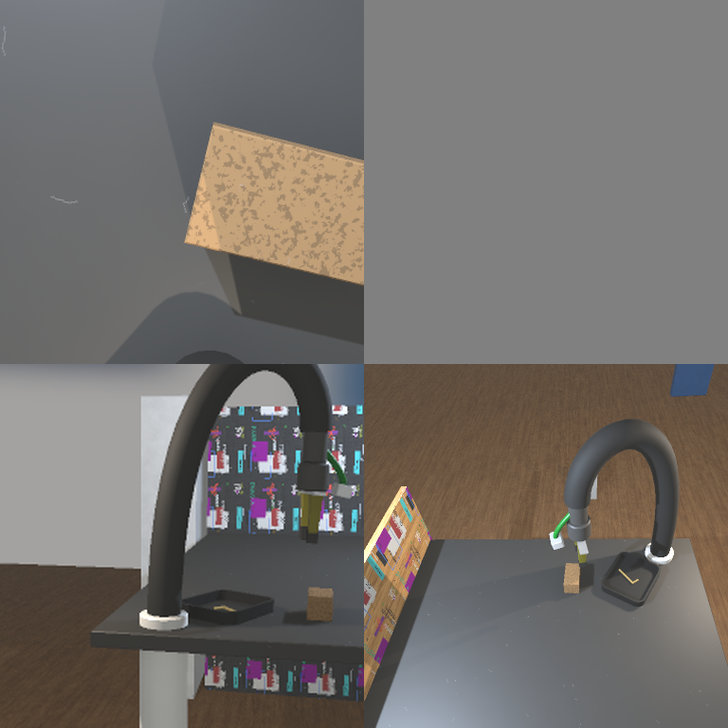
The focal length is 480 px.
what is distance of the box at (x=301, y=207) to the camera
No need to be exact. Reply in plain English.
The camera is 184 mm from the box at (x=301, y=207).
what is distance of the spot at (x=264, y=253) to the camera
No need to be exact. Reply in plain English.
The camera is 187 mm from the spot at (x=264, y=253).
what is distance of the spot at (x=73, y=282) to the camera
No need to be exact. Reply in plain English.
The camera is 245 mm from the spot at (x=73, y=282).
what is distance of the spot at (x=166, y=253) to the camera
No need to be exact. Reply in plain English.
The camera is 239 mm from the spot at (x=166, y=253).
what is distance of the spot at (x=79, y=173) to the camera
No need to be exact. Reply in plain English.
The camera is 236 mm from the spot at (x=79, y=173).
